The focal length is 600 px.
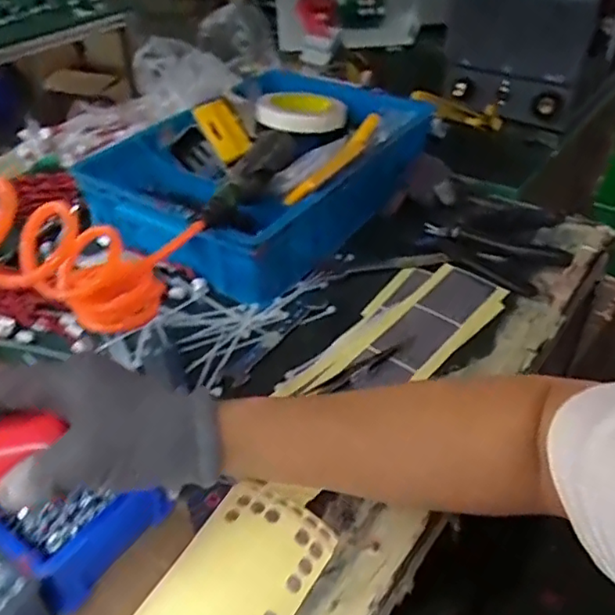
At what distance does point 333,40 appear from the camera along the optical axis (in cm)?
106.0

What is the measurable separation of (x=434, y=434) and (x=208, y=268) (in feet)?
1.126

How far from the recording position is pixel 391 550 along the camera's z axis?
393 mm

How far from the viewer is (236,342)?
0.554 m

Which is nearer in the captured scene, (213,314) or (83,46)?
(213,314)

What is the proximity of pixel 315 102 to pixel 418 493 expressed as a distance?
59.2 cm

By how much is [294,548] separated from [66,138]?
0.656 meters

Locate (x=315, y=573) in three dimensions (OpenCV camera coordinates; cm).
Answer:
(0.5, 16.6, 37.8)

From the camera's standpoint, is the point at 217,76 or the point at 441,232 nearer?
the point at 441,232

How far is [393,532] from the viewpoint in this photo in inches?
15.80

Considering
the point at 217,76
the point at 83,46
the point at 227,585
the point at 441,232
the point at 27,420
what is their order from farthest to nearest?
the point at 83,46 > the point at 217,76 > the point at 441,232 > the point at 227,585 > the point at 27,420

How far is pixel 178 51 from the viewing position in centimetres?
81.7

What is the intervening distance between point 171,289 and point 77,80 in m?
2.229

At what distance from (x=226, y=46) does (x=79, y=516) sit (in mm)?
897

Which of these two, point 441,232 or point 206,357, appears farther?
point 441,232

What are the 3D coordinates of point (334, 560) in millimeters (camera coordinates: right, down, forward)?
(18, 164, 391)

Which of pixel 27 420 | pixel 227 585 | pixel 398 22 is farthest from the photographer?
pixel 398 22

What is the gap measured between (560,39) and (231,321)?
685 mm

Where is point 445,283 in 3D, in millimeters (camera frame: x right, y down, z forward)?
(143, -25, 622)

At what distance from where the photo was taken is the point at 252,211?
2.137 feet

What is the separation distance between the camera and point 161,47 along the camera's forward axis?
788 mm

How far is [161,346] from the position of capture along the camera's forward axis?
54.1cm

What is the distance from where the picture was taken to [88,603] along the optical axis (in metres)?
0.368
